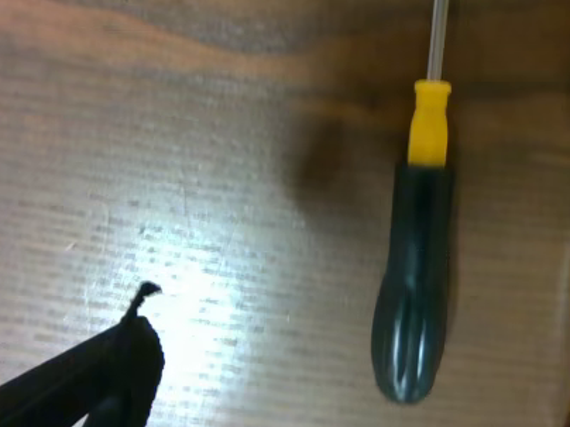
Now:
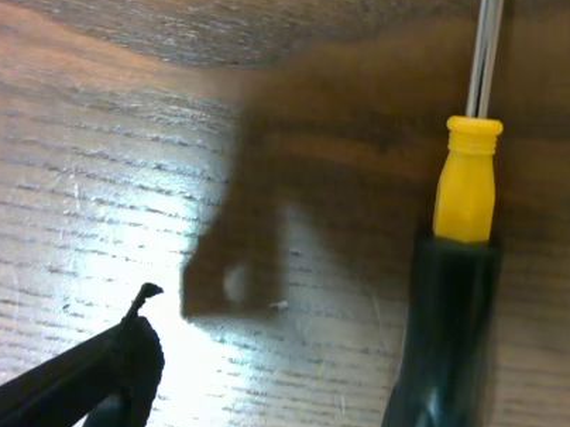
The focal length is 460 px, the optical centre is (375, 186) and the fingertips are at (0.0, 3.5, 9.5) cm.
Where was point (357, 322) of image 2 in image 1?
[356, 238]
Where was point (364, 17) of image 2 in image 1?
[356, 18]
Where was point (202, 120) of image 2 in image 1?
[245, 91]
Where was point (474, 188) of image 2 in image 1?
[434, 130]
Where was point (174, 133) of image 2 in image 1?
[224, 100]
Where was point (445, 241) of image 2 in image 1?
[415, 166]
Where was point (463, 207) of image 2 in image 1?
[426, 143]
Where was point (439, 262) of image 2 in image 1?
[412, 181]
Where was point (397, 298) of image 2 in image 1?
[383, 216]
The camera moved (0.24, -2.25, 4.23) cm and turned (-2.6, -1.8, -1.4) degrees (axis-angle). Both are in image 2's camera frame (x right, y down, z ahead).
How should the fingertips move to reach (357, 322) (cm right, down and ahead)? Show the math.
Same point in image 1: (356, 238)
Lens distortion: small
Corrected for the turn = (356, 238) rotated by (2.6, 1.8, 1.4) degrees = (370, 217)
Shift in y = 217 - 322 = -105 px
Pixels from centre = 217 - 186 = 31 px
Depth = (focal length * move down - pixels from centre * move ahead) / shift = (460 * (-2.25) - 31 * 4.23) / (-105) = (-1035 - 131.13) / (-105) = -1166.13 / (-105) = 11.1 cm
Right of the camera = (x - centre x) * depth / focal length = (357 - 375) * 11.1 / 460 = -0.4 cm
Down from the camera = (y - centre y) * depth / focal length = (322 - 186) * 11.1 / 460 = 3.3 cm
From the fingertips = (right, down, depth) - fingertips = (-0.4, 3.3, 11.1) - (0.0, 3.5, 9.5) = (-0.4, -0.2, 1.6) cm
Would the fingertips close on that exact spot? no
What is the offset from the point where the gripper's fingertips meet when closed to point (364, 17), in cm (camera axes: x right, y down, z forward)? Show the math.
Same point in image 1: (356, 18)
Lens distortion: small
Corrected for the turn = (356, 18) rotated by (2.6, 1.8, 1.4) degrees = (375, -6)
Shift in y = -6 - 17 = -23 px
Pixels from centre = -6 - 186 = -192 px
Depth = (focal length * move down - pixels from centre * move ahead) / shift = (460 * (-2.25) - (-192) * 4.23) / (-23) = (-1035 - (-812.16)) / (-23) = -222.84 / (-23) = 9.7 cm
Right of the camera = (x - centre x) * depth / focal length = (364 - 375) * 9.7 / 460 = -0.2 cm
Down from the camera = (y - centre y) * depth / focal length = (17 - 186) * 9.7 / 460 = -3.6 cm
From the fingertips = (right, down, depth) - fingertips = (-0.2, -3.6, 9.7) - (0.0, 3.5, 9.5) = (-0.2, -7.1, 0.2) cm
Would the fingertips close on that exact spot? no
